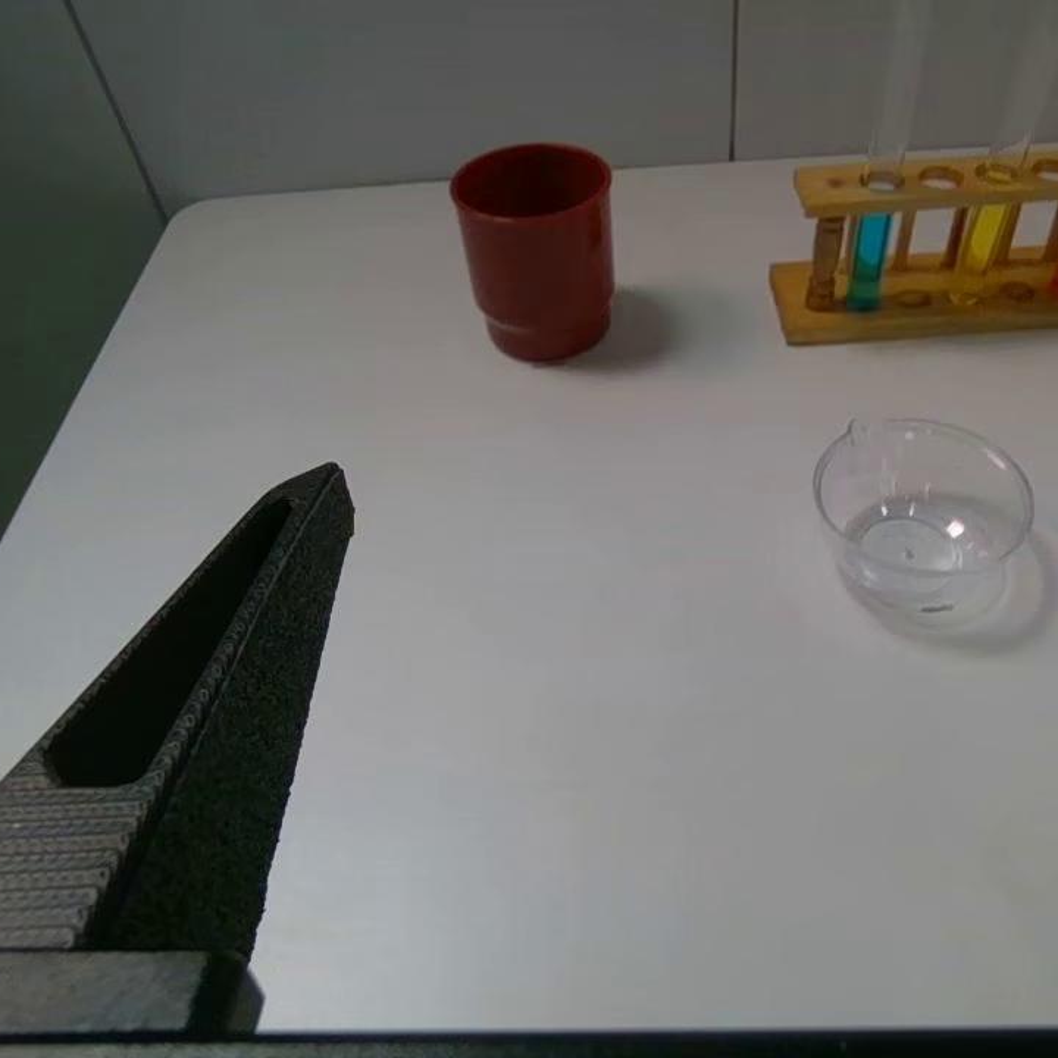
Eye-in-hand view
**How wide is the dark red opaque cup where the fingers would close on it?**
73mm

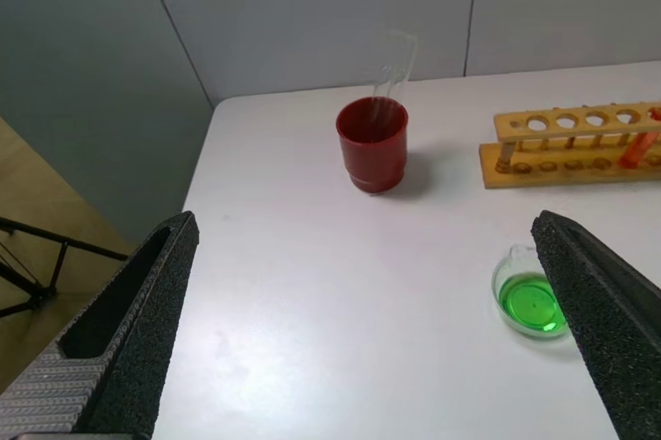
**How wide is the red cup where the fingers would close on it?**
73mm

